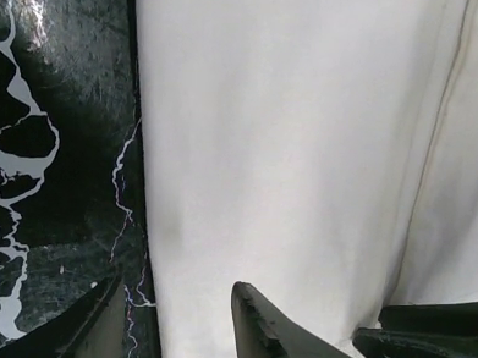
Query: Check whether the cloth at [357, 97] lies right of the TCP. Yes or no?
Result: Yes
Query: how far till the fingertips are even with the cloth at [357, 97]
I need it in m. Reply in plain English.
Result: Depth-wise, along the approach, the cloth at [357, 97] lies in front of the fingers by 0.078 m.
